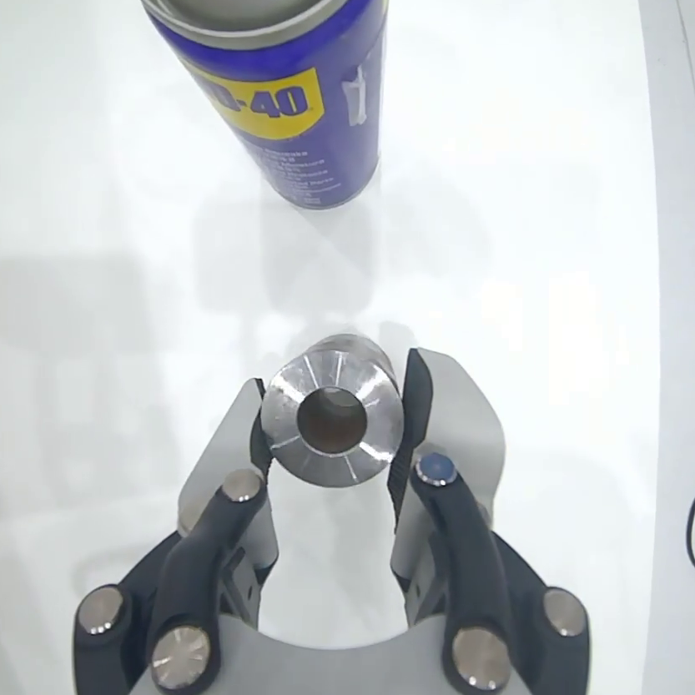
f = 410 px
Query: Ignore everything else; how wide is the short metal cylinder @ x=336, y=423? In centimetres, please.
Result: about 3.5 cm
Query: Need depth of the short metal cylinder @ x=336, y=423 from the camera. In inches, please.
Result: about 4.0 in
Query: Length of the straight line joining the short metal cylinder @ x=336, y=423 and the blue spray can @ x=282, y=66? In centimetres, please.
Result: about 7.6 cm
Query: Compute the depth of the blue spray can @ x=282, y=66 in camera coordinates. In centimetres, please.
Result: about 6.6 cm
